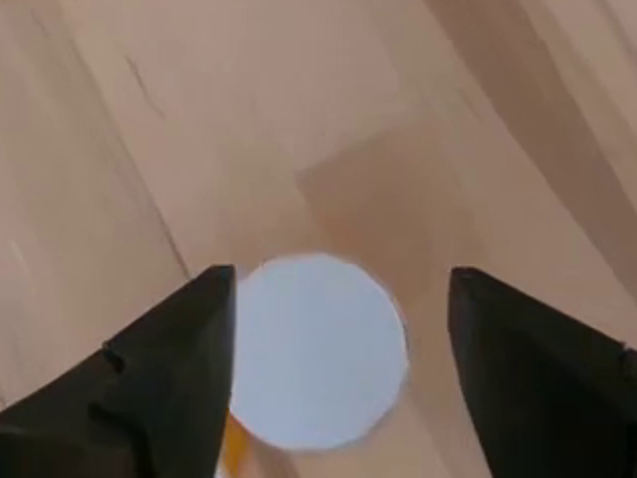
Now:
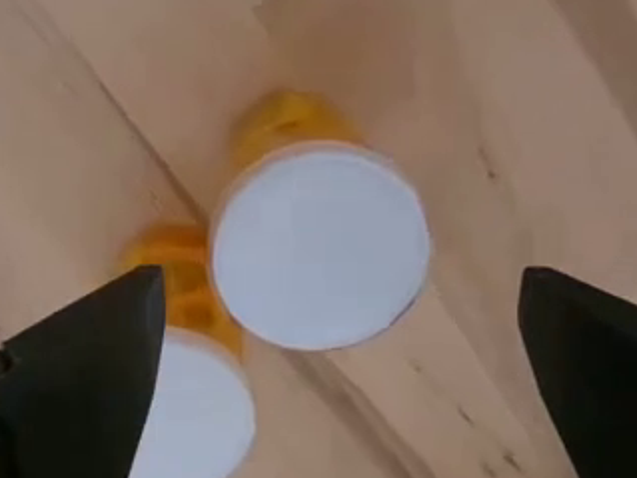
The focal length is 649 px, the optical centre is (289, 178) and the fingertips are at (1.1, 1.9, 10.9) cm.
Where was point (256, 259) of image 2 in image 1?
[271, 358]
